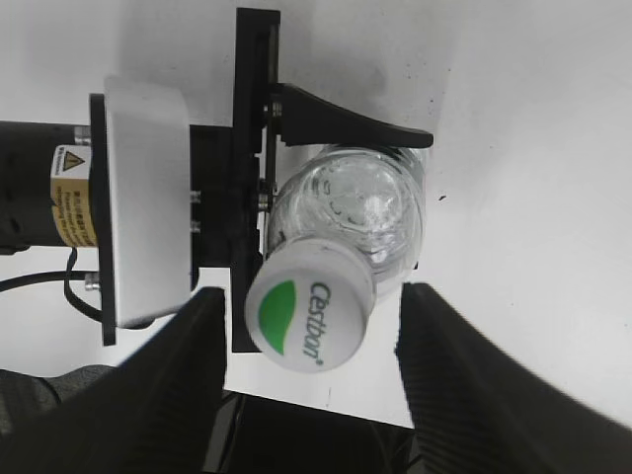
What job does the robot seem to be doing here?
Gripping or handling a bottle
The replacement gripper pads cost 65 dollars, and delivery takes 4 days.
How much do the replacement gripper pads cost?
The replacement gripper pads cost 65 dollars.
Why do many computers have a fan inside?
The fan moves air through the computer to keep its parts from overheating.
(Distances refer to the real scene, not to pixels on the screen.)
How far are the spot at pixel [350, 351] and the spot at pixel [434, 357] from each other? Spell it out.
Three centimetres.
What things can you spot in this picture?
There is a clear bottle with a white and green cap, a black mechanical gripper with a cable, dark blurry fingers at the bottom edge, and a pale surface.
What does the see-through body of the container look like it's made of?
It looks like it's made of clear plastic.
distance the spot at pixel [533, 355] and the cap @ [308, 318]
Spell it out.
Twenty-three centimetres.
